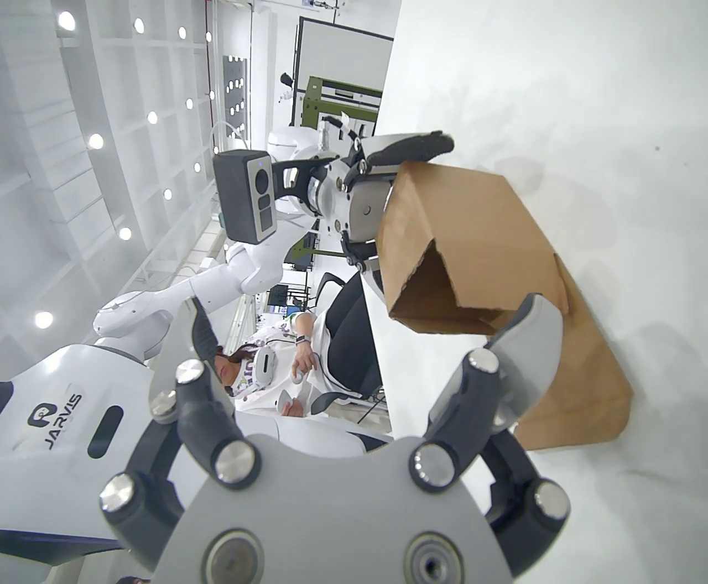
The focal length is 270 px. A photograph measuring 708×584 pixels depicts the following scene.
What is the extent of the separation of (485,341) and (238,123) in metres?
7.643

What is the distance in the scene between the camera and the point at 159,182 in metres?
5.054

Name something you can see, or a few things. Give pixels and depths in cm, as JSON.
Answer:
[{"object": "carton", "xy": [469, 220], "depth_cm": 15.0}]

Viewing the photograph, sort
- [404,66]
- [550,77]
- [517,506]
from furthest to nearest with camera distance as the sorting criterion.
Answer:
[404,66]
[550,77]
[517,506]

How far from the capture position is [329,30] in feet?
4.070

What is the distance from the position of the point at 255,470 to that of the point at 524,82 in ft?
0.841

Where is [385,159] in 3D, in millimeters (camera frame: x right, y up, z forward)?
(23, 77, 171)

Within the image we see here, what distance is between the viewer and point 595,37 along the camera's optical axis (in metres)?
0.121

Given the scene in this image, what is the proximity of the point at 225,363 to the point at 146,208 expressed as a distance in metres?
5.429

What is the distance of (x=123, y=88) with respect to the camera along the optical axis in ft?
12.992

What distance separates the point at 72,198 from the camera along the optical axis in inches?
143.10

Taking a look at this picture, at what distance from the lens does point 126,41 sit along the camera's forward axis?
3749 mm

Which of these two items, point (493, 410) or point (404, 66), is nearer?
point (493, 410)

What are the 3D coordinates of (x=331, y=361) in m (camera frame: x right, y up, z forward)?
(-0.072, -0.312, 0.957)

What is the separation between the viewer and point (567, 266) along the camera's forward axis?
13.9 cm

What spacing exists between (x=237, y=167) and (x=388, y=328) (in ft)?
1.099

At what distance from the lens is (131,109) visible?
418.1cm

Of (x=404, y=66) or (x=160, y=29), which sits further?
(x=160, y=29)
